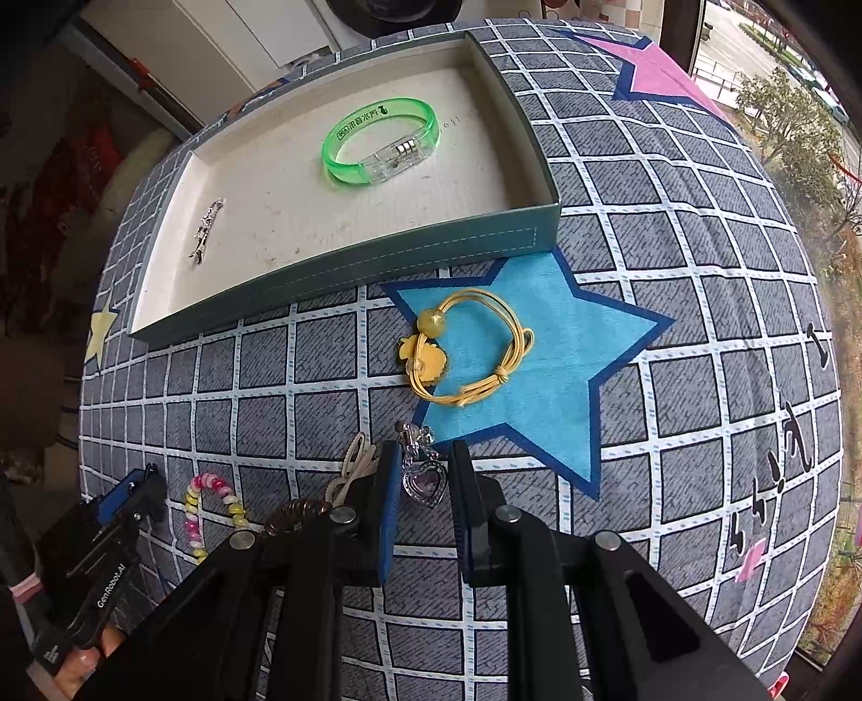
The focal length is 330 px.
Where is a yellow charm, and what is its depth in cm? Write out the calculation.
Position in the image: (432, 363)
Opposite edges: (400, 339), (441, 374)
Size in pixels = sqrt((441 - 400)^2 + (374 - 339)^2) = 54 px
Actual size ≈ 2.4 cm
Distance = focal length * actual size / size in pixels = 330 * 2.4 / 54 = 14.7 cm
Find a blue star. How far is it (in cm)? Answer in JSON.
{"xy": [588, 334], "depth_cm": 13.1}
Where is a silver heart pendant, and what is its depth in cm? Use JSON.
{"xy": [426, 488], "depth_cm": 12.3}
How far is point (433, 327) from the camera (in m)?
0.14
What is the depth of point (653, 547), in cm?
10.3
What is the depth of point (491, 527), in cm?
7.3
